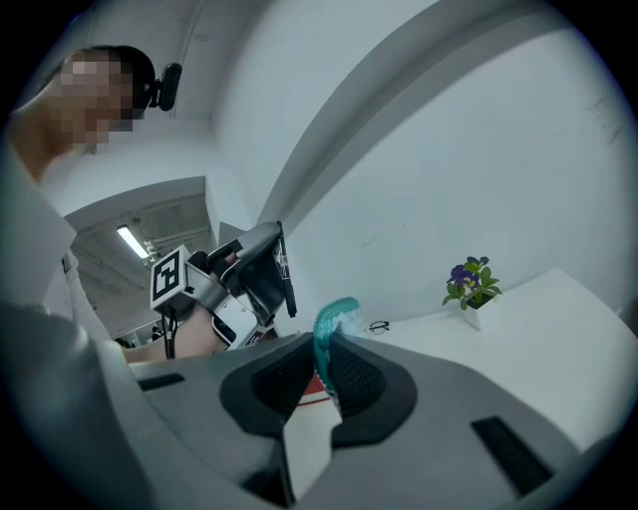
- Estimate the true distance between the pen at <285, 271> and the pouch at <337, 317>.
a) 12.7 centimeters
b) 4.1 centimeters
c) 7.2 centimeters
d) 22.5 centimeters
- a)
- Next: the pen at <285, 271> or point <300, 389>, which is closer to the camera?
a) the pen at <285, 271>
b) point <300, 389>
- b)
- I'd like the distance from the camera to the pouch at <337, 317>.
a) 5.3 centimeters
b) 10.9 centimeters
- b)
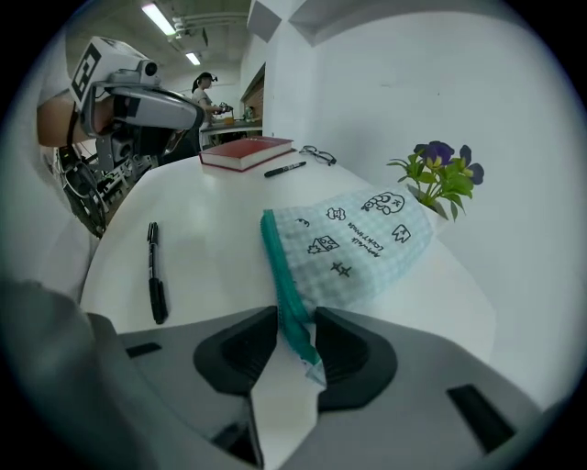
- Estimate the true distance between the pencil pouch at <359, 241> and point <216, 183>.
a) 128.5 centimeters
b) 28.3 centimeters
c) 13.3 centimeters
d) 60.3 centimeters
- b)
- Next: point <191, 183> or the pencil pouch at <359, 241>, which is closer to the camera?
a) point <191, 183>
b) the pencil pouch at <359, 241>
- b)
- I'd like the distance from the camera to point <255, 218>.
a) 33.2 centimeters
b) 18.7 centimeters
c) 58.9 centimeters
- b)
